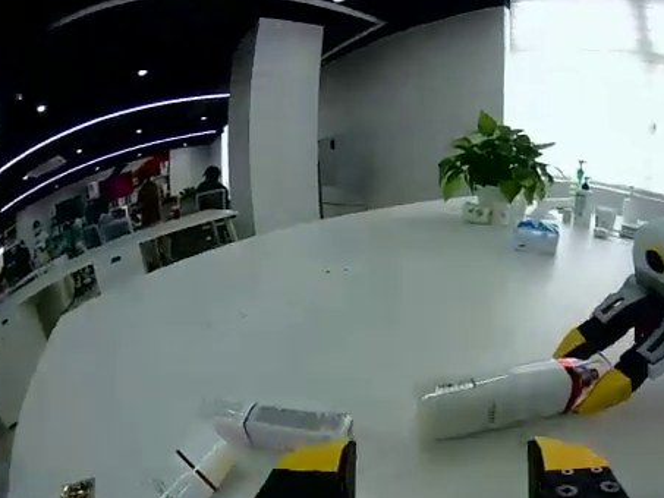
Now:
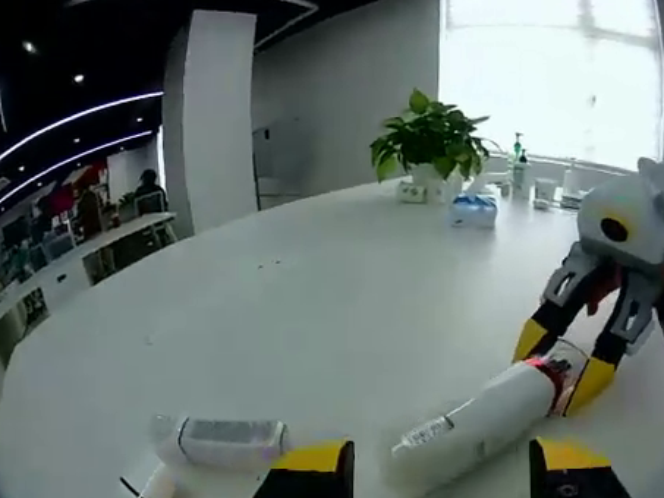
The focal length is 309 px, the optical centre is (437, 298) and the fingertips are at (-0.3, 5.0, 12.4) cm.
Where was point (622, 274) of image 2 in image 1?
out of view
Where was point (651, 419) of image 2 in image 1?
out of view
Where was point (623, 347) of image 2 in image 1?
[645, 367]
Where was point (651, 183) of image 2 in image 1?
out of view
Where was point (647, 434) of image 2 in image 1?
out of view
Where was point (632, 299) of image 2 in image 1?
out of view
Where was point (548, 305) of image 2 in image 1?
[594, 321]
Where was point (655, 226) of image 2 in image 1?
out of view
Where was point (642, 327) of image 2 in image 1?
out of view
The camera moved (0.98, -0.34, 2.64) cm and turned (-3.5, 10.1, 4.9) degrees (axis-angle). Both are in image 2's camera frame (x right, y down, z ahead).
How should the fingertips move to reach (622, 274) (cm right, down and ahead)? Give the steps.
Same point in image 1: out of view, so can't triangulate
Estimated depth ≈ 22.8 cm
Right of the camera ≈ 15.6 cm
Down from the camera ≈ -2.0 cm
From the fingertips = (right, down, depth) - fingertips = (15.6, -2.0, 22.8) - (-0.3, 5.0, 12.4) = (15.9, -7.0, 10.4) cm
Between the fingers? no
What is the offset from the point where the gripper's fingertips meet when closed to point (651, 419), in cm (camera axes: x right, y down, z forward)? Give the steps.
Same point in image 1: out of view, so can't triangulate
Estimated depth ≈ 19.2 cm
Right of the camera ≈ 17.3 cm
Down from the camera ≈ 9.8 cm
From the fingertips = (right, down, depth) - fingertips = (17.3, 9.8, 19.2) - (-0.3, 5.0, 12.4) = (17.6, 4.8, 6.8) cm
Between the fingers? no
